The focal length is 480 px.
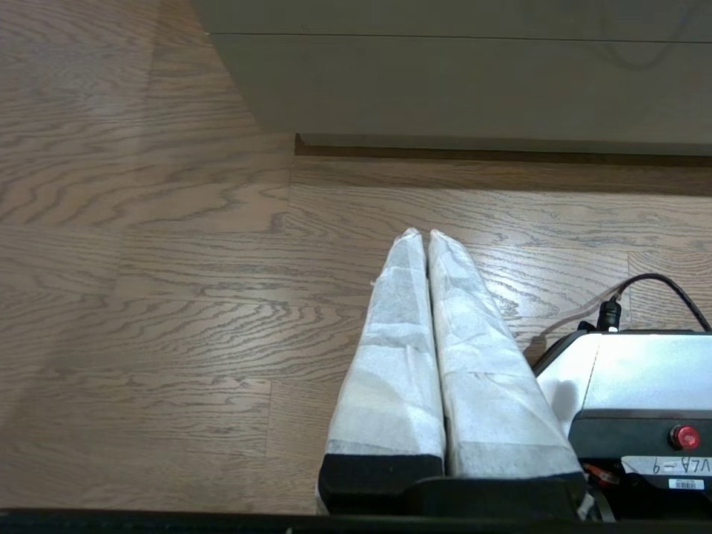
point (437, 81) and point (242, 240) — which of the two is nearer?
point (437, 81)

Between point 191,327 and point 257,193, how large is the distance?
273mm

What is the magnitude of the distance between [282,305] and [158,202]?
312 mm

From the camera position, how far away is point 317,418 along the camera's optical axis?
819 mm

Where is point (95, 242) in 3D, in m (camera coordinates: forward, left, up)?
(0.924, 0.483, 0.045)

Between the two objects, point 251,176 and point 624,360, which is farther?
point 251,176

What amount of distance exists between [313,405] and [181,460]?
24.0cm

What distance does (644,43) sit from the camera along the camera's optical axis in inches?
21.66

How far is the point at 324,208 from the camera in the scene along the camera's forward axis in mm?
903

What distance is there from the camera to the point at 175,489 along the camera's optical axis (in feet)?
2.675

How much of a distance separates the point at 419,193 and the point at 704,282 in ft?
1.737

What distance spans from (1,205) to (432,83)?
0.843 metres

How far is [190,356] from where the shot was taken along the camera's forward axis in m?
0.862

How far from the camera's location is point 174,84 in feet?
3.237

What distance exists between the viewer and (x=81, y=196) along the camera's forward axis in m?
0.948

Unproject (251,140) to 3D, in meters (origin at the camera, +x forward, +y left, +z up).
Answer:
(0.946, 0.200, 0.243)

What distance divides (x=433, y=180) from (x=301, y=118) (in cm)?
26.7

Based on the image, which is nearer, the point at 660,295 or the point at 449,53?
the point at 449,53

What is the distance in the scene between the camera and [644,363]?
56.1cm

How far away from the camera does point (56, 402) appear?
2.837 ft

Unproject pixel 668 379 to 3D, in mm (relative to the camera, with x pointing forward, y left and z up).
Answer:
(555, -376, -135)
